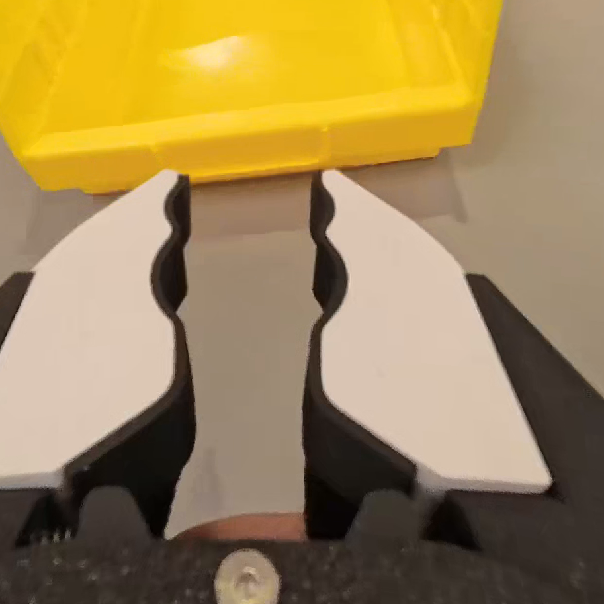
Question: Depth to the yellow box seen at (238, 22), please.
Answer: The range from the camera to the yellow box seen at (238, 22) is 34.3 cm.

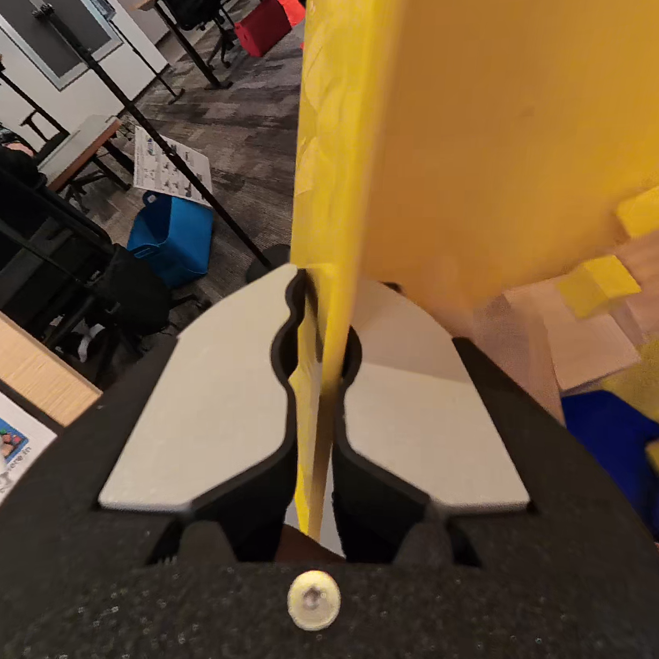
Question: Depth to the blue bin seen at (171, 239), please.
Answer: The range from the camera to the blue bin seen at (171, 239) is 186.9 cm.

